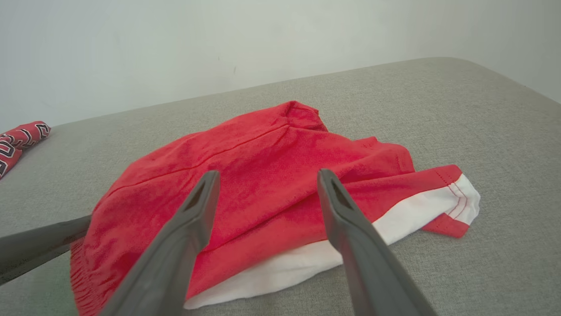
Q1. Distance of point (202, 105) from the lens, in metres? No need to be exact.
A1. About 0.46 metres.

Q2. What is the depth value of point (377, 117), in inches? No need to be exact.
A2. About 12 inches.

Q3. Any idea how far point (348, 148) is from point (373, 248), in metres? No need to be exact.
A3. About 0.18 metres.

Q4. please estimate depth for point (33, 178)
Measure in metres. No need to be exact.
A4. About 0.35 metres.

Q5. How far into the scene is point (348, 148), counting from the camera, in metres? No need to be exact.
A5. About 0.24 metres.

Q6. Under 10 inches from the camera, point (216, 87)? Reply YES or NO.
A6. NO.

